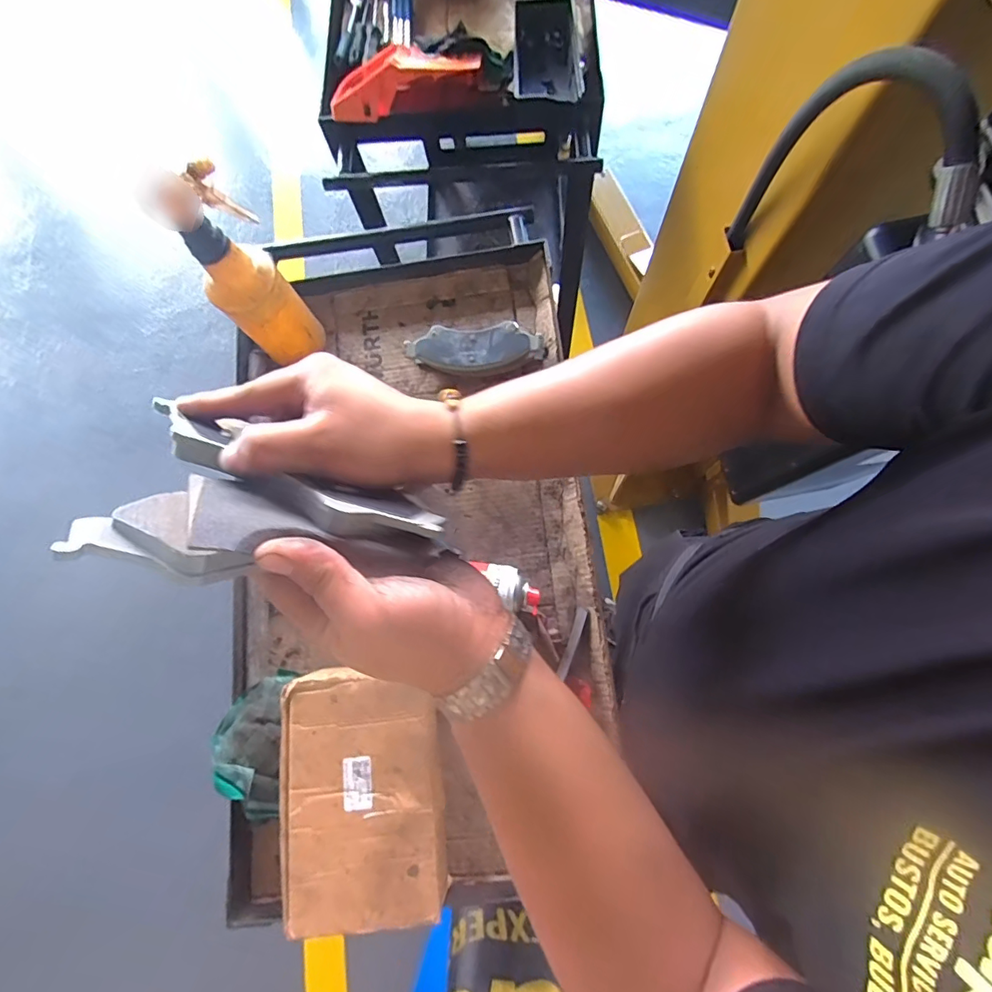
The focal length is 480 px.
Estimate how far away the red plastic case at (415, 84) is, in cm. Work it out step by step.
Edge pixels: (334, 93), (482, 68)
Real span ≈ 23.3 cm
Span in pixels = √((482 - 334)² + (93 - 68)²) = 150 px
Distance = focal length × real span / span in pixels = 480 × 23.3 / 150 = 74.6 cm
